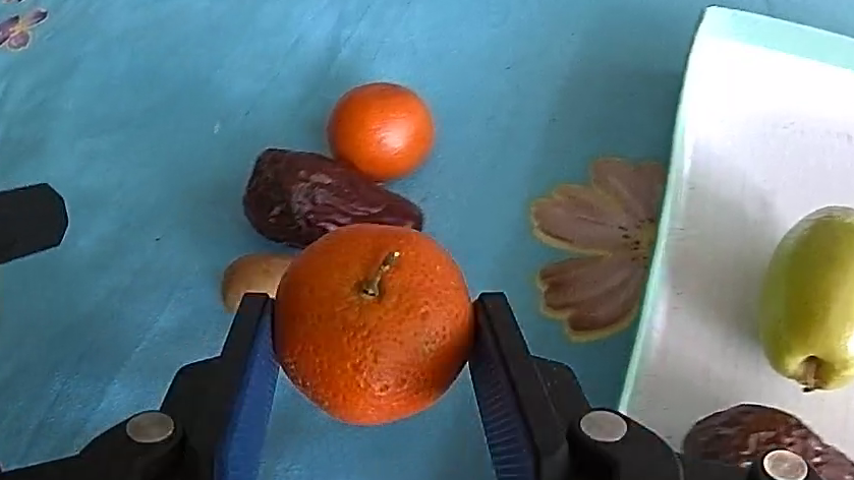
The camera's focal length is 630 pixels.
Q1. Swinging the camera left or right: which one points it more away from the small tan fruit @ (254, 276)?
A1. right

Q2. Suppose you list the objects from nearest to farthest relative to the camera. Is the dark date listed later than the orange tangerine @ (377, 321)?
A2. yes

Q3. Which half of the photo would you search to find the small tan fruit @ (254, 276), left or right?
A3. left

Q4. To drag the white tray @ (697, 164) away from the centre of the photo, which way should it be pulled, right or left?
A4. right

